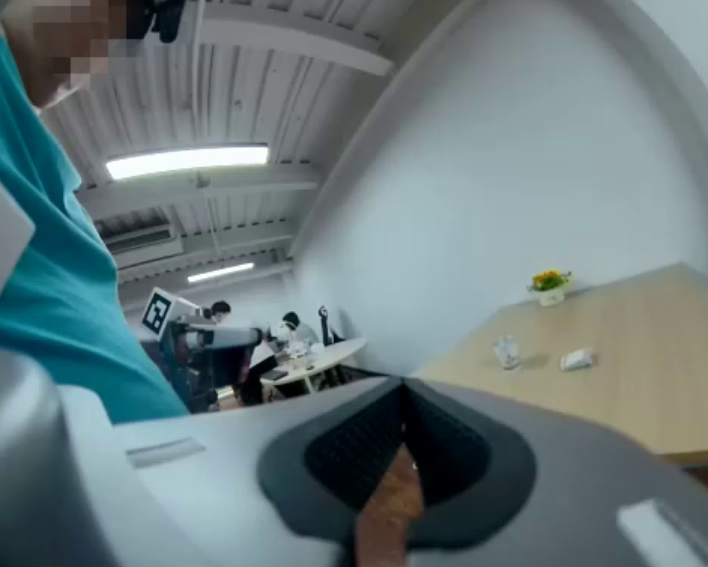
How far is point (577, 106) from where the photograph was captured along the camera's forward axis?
52.7 cm

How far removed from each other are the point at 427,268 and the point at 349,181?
137.0 cm

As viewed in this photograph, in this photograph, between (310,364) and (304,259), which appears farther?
(304,259)

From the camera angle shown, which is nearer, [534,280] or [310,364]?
[534,280]

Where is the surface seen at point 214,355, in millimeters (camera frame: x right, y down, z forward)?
(-198, 100, 298)

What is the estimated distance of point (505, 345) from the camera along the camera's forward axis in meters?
0.514

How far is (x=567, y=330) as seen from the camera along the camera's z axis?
1.735 feet

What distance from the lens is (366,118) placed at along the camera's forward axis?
5.440ft

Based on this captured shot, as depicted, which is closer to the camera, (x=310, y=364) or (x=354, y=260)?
(x=310, y=364)

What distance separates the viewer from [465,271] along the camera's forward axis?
1396 millimetres

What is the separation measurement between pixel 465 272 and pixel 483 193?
54.2 centimetres

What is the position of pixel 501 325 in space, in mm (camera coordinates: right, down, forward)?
(667, 203, 888)

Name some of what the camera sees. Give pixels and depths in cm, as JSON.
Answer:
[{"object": "packet", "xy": [576, 363], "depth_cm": 36.0}, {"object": "cup", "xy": [505, 354], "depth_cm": 51.1}]

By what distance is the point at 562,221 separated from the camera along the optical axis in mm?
774

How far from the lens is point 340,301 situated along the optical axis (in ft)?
11.195

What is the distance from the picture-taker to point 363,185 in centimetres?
216.7

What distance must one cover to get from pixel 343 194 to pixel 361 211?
42.9cm

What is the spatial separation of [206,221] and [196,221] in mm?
176
